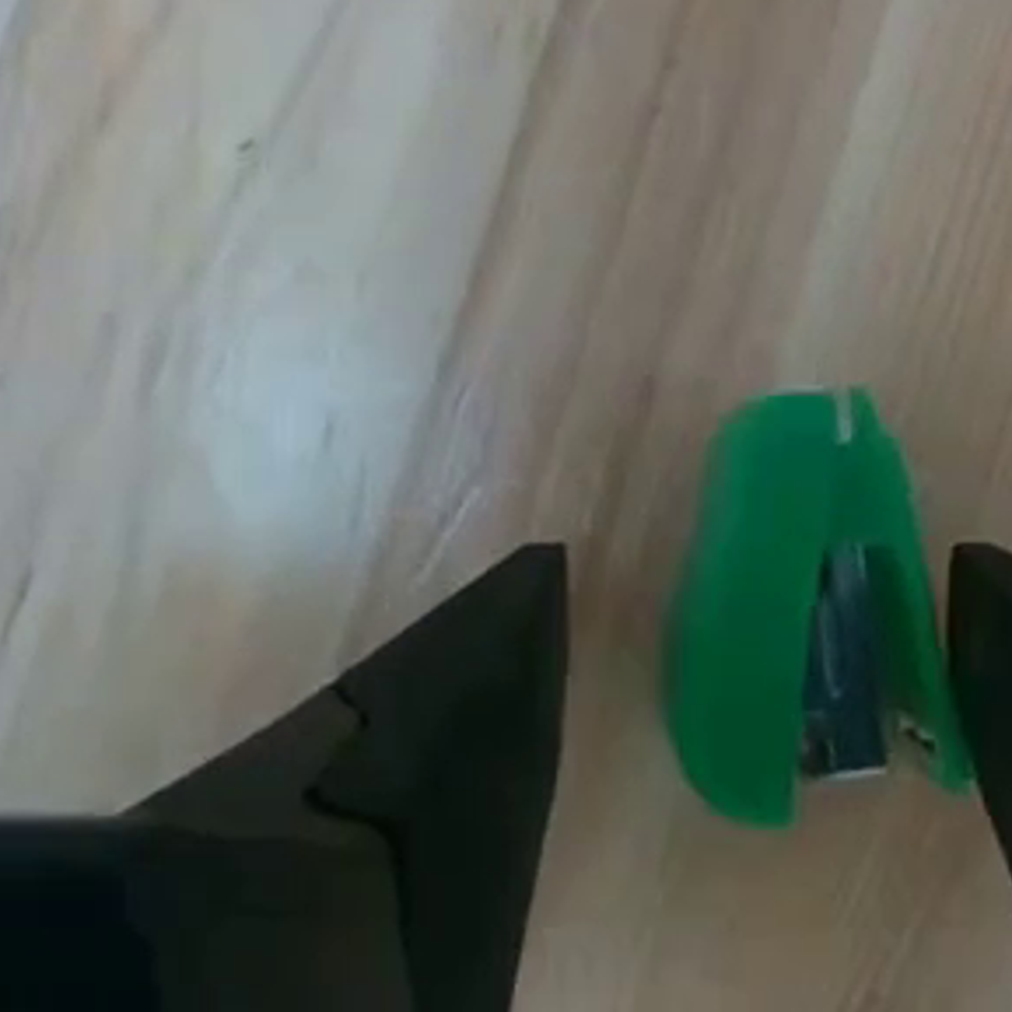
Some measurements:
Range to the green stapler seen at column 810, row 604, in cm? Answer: 10.2
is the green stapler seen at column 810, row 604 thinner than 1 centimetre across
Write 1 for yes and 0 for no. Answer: 0
